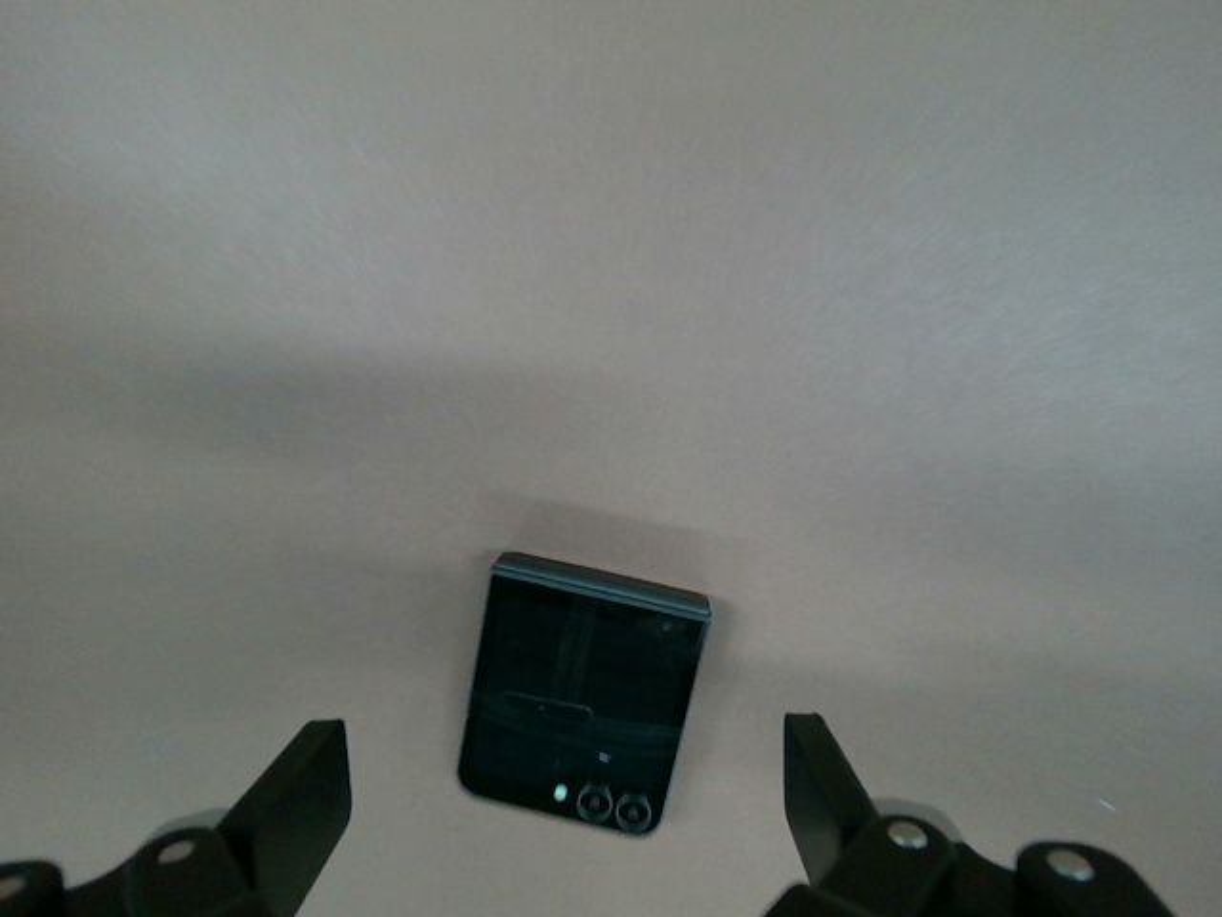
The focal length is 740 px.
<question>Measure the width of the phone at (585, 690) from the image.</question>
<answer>0.069 metres.</answer>
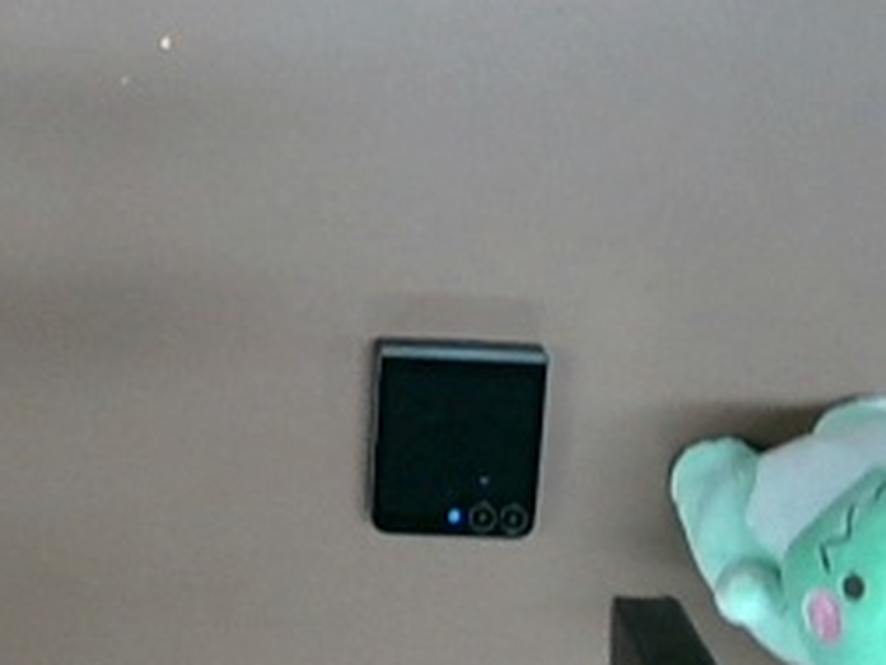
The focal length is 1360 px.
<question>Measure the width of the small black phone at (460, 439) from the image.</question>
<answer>0.072 metres.</answer>
